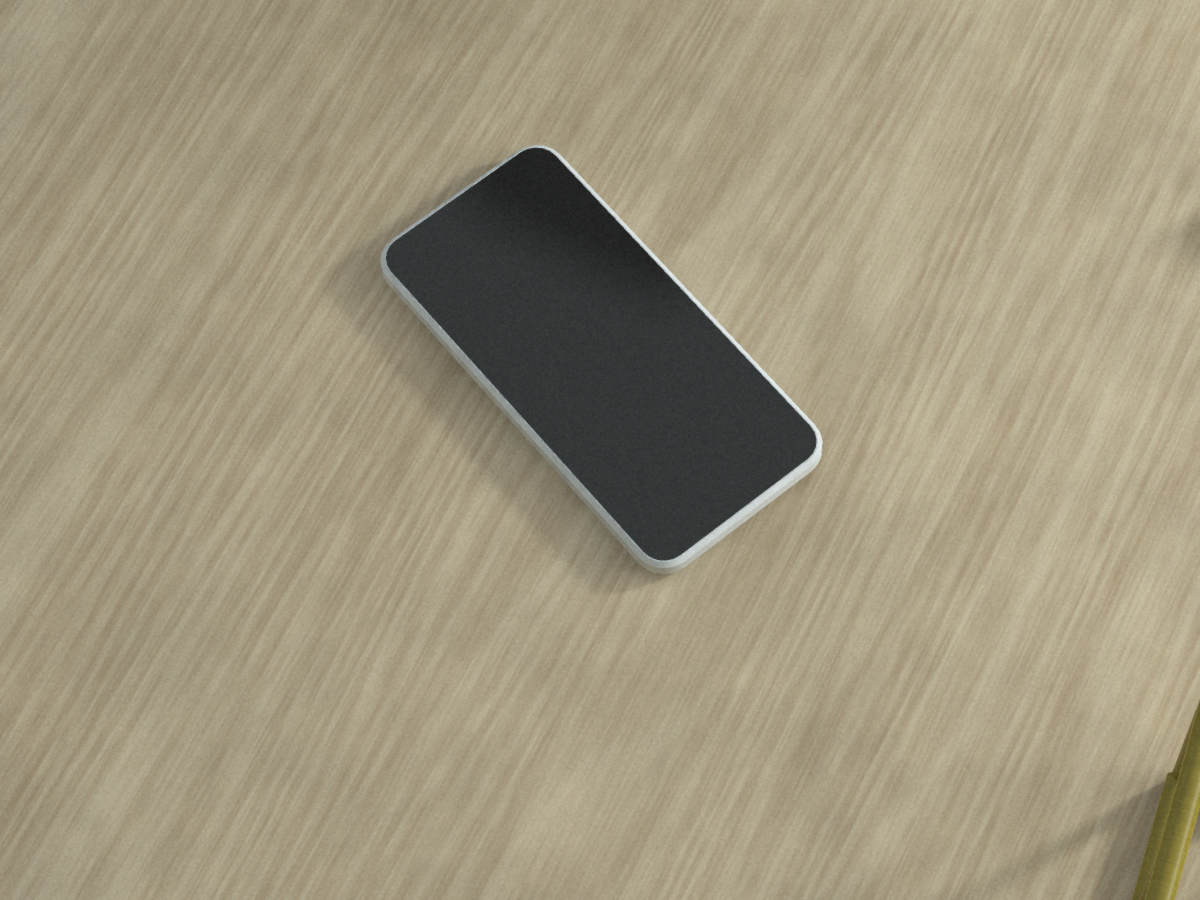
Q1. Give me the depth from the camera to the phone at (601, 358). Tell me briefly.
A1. 1129 millimeters, roughly.

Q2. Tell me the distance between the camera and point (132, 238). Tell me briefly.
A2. Roughly 1162 millimeters from the viewpoint.

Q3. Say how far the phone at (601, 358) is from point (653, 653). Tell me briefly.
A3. Around 105 millimeters.

